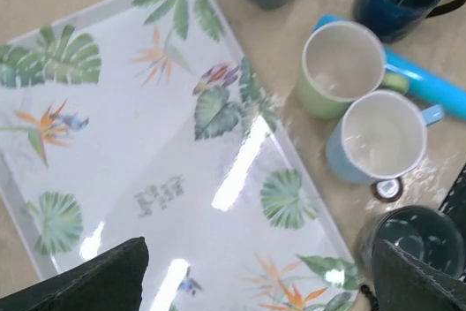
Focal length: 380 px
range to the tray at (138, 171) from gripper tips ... 13 inches
